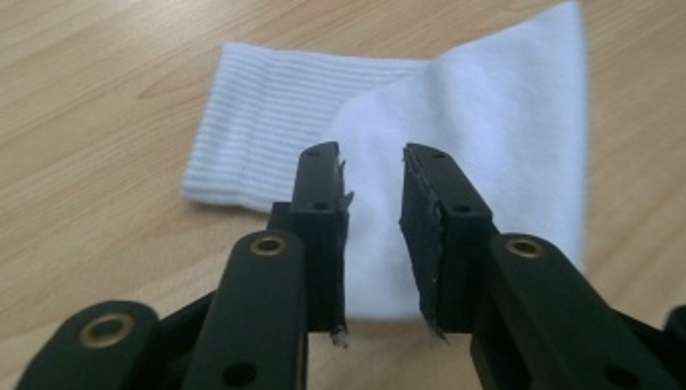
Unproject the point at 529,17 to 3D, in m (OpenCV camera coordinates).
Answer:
(0.084, -0.080, 0.196)

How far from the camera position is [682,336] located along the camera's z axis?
0.195 feet

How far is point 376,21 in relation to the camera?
0.193m

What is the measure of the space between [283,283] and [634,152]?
16.4cm

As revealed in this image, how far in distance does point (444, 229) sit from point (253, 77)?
120 millimetres

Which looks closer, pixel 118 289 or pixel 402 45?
pixel 118 289

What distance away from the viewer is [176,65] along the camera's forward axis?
18.0 centimetres

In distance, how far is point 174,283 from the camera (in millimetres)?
144

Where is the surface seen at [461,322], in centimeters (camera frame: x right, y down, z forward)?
(2.3, 2.5, 8.6)

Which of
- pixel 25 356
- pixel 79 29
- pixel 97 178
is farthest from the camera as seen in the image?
pixel 79 29

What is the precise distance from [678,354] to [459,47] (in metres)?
0.138

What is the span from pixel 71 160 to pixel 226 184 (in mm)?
61

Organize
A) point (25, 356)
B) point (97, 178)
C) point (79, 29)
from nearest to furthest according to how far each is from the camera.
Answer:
point (25, 356), point (97, 178), point (79, 29)

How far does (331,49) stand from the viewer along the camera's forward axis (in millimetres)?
186

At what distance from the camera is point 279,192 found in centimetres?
15.3

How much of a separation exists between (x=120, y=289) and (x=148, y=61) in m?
0.095

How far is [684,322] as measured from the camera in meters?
0.061

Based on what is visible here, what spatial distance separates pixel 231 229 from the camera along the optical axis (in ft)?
0.499

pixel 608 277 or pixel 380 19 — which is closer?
pixel 608 277

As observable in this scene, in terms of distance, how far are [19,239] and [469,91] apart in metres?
0.167

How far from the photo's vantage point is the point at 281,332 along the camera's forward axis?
57 millimetres

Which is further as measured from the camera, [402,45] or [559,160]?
[402,45]

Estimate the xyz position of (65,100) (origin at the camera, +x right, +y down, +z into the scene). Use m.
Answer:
(-0.110, -0.038, 0.172)
